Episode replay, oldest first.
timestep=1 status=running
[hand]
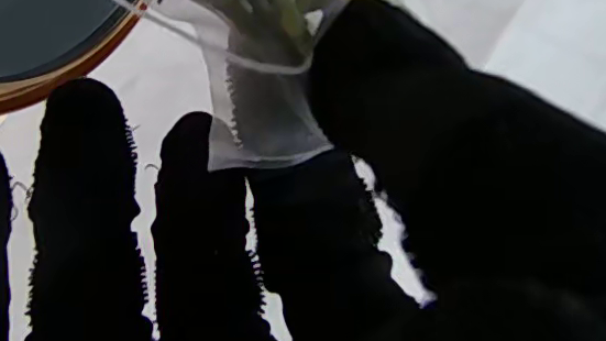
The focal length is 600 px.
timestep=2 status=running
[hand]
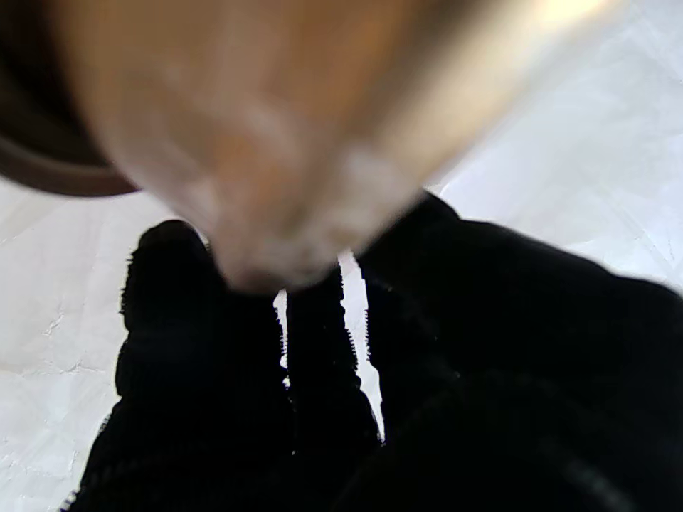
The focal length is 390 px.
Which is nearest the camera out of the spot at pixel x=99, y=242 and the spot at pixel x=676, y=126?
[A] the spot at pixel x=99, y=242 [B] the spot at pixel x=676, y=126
A
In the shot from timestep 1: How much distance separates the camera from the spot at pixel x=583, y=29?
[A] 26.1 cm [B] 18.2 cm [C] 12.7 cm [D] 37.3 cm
D
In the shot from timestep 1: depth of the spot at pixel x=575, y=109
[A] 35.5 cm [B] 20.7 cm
A
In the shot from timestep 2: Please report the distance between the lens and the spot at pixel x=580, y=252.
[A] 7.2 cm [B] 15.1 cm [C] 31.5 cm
C
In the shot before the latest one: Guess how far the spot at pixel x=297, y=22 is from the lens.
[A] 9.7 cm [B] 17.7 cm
A
